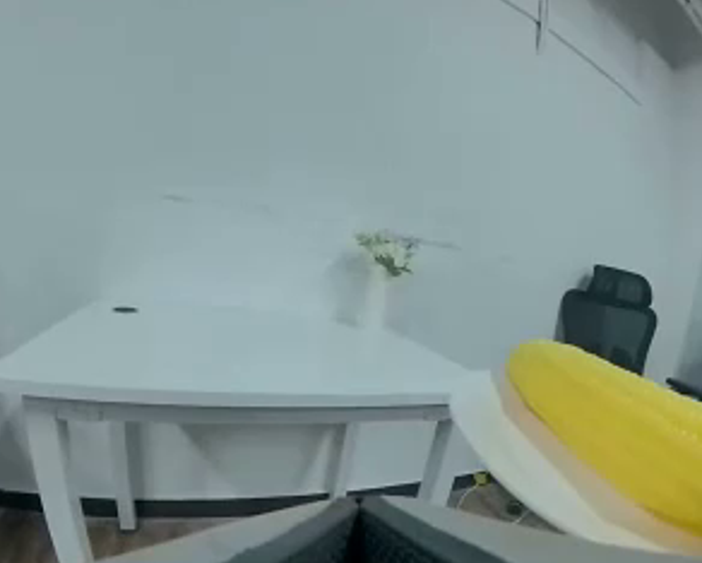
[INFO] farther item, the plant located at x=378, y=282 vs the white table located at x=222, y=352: The plant
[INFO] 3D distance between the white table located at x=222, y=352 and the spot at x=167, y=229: 53.5 cm
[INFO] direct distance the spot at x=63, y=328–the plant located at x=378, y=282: 84.7 cm
